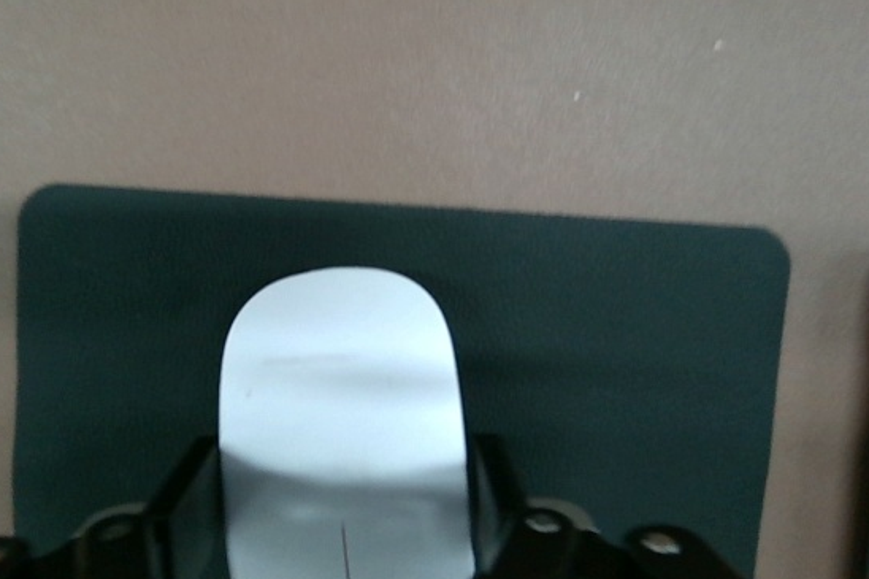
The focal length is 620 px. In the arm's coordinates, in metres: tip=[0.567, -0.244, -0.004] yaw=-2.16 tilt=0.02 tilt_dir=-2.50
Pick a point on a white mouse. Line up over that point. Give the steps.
White mouse: at (341, 397)
Where the gripper would land: (350, 461)
Offset right in the image ≈ 0.000 m
Offset up in the image ≈ 0.024 m
Image right, in the arm's axes = (cos(yaw), sin(yaw)) = (cos(-2.16), sin(-2.16)) = (-0.556, -0.831)
Image up, in the arm's axes = (-sin(yaw), cos(yaw)) = (0.831, -0.556)
Move = offset right × image right + offset up × image up = 0.000 × (-0.556, -0.831) + 0.024 × (0.831, -0.556) = (0.020, -0.013) m
New position = tip + move = (0.567, -0.244) + (0.020, -0.013) = (0.587, -0.257) m
Length of the move = √(0.020² + (-0.013)²) = 0.024 m
Lined up before the move (within 0.02 m)? 0.024 ≥ 0.02, so no
